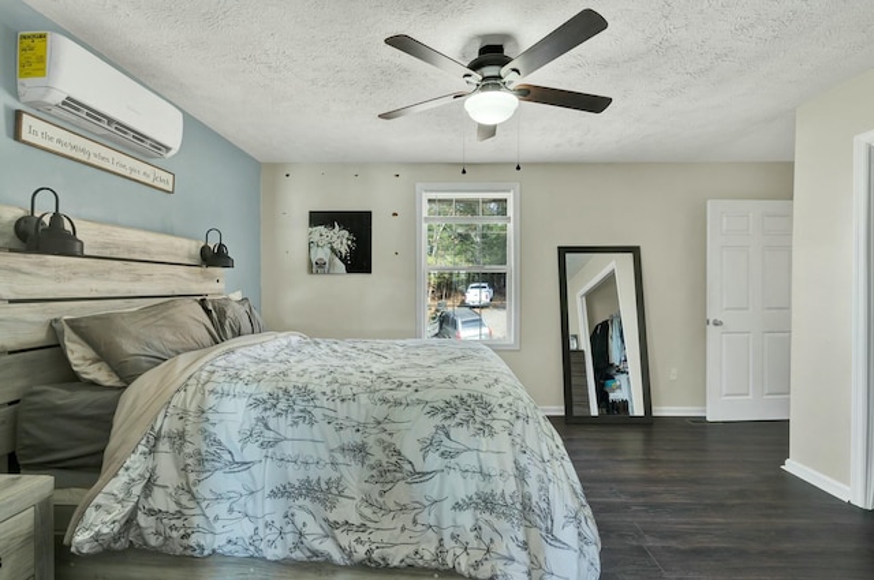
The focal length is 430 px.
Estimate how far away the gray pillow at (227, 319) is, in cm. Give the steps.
Edge pixels: (200, 300), (262, 331)
Actual size ≈ 43.0 cm
Size in pixels = √((262 − 200)² + (331 − 300)²) = 69 px
Depth = focal length × actual size / size in pixels = 430 × 43.0 / 69 = 268.0 cm
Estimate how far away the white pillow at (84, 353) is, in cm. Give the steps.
Edge pixels: (53, 319), (111, 387)
Actual size ≈ 38.0 cm
Size in pixels = √((111 − 53)² + (387 − 319)²) = 89 px
Depth = focal length × actual size / size in pixels = 430 × 38.0 / 89 = 183.6 cm
